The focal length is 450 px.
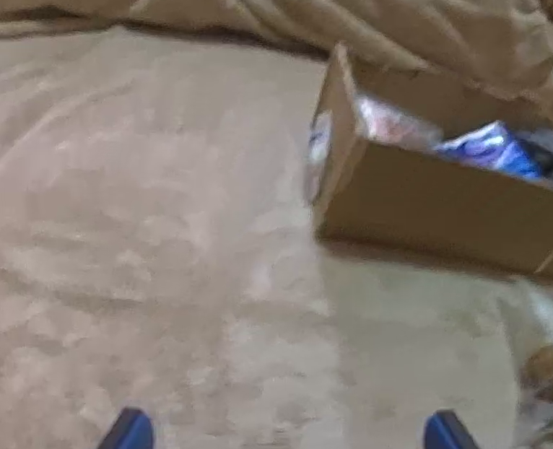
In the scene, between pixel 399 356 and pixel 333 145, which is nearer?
pixel 399 356

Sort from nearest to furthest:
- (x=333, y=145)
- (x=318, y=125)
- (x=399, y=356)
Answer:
(x=399, y=356)
(x=333, y=145)
(x=318, y=125)

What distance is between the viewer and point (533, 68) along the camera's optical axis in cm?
43.0

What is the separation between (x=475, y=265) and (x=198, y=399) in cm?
17.4

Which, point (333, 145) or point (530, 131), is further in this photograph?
point (530, 131)

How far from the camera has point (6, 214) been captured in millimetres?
221

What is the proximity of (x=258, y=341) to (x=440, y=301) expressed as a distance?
100 mm

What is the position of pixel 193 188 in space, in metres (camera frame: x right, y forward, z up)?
(-0.048, 0.255, 0.022)

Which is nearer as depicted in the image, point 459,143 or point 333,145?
point 333,145

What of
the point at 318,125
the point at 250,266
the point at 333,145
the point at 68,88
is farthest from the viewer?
the point at 68,88

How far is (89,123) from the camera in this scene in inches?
11.80

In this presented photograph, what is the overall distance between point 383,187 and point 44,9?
1.565 ft

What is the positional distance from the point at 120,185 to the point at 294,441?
0.17m

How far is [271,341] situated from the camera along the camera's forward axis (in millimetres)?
189

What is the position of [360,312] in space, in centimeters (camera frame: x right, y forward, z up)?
(4.0, 20.7, -4.2)

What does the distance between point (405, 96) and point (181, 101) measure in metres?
0.17

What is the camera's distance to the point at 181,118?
31.7cm

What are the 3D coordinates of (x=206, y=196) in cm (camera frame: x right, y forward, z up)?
(-3.9, 25.1, 1.6)

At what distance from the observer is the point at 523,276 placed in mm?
246

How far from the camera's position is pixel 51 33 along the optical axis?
0.45m

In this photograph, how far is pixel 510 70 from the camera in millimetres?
432

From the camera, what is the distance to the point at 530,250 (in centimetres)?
23.2

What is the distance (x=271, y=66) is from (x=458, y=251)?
267mm
